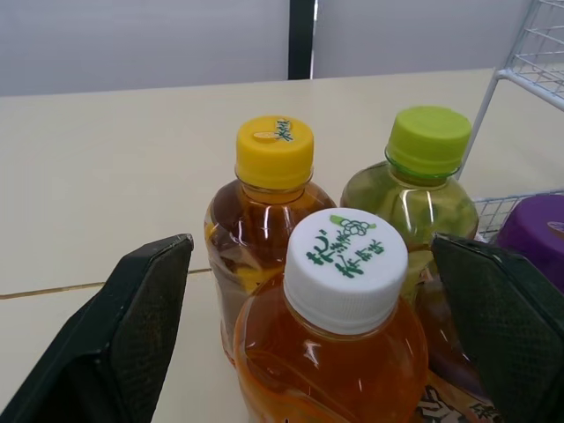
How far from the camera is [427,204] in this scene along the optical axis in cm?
14.0

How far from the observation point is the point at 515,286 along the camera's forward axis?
0.067 m

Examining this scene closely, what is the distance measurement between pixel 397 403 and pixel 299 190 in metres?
0.078

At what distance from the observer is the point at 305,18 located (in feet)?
2.119

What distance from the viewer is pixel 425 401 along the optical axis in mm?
124

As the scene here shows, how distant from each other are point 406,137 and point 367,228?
0.199 ft

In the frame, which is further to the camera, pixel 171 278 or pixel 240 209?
pixel 240 209

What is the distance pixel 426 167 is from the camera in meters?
0.133

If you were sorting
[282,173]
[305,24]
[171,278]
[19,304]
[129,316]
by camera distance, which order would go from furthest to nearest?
[305,24] → [19,304] → [282,173] → [171,278] → [129,316]

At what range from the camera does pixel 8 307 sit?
25.6 centimetres

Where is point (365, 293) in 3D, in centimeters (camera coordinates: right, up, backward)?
(1.7, -1.7, -7.3)

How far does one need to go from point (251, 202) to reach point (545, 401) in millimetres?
105

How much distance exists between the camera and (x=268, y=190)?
131mm

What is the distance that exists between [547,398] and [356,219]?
50mm

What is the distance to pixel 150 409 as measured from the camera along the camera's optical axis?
0.069m

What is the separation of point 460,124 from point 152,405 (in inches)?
5.25

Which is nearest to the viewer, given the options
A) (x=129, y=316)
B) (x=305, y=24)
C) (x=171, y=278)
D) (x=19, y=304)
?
(x=129, y=316)

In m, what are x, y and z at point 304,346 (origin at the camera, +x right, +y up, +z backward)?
(0.005, -0.034, -0.087)

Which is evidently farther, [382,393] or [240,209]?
[240,209]

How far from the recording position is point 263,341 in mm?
96

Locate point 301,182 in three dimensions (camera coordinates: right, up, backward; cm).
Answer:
(0.7, 1.1, -13.1)

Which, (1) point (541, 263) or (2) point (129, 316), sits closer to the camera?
(2) point (129, 316)
